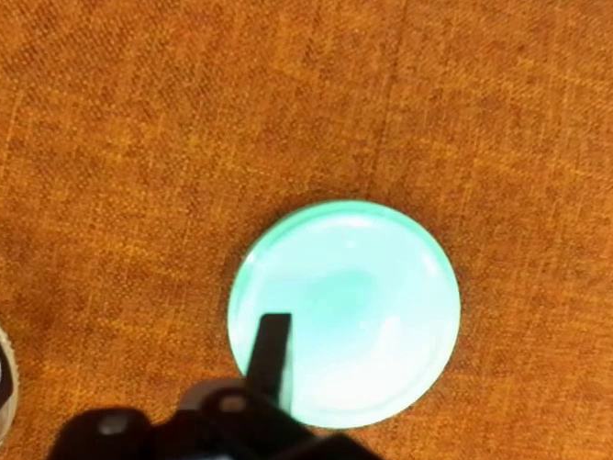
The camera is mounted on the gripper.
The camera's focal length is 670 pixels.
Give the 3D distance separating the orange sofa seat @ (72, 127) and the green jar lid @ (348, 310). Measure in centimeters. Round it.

11 centimeters

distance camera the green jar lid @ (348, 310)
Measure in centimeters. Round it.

24 centimeters

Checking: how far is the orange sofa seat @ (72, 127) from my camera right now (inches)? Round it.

9 inches

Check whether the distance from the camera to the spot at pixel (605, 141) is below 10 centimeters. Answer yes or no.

no

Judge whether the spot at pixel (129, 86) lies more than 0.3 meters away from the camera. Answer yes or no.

no

